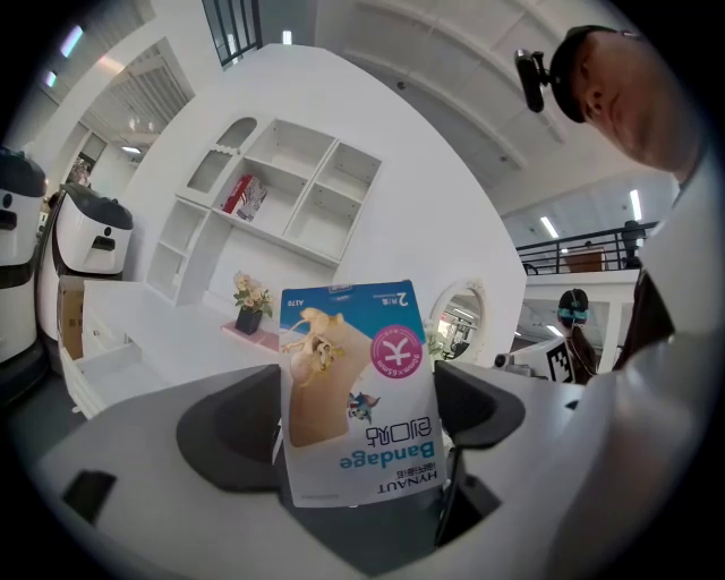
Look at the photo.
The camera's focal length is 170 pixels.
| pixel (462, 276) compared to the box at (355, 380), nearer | box at (355, 380) |
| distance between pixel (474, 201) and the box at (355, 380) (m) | 1.751 |
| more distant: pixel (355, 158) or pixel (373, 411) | pixel (355, 158) |
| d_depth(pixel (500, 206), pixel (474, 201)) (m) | 2.643 |
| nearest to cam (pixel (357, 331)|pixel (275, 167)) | pixel (357, 331) |
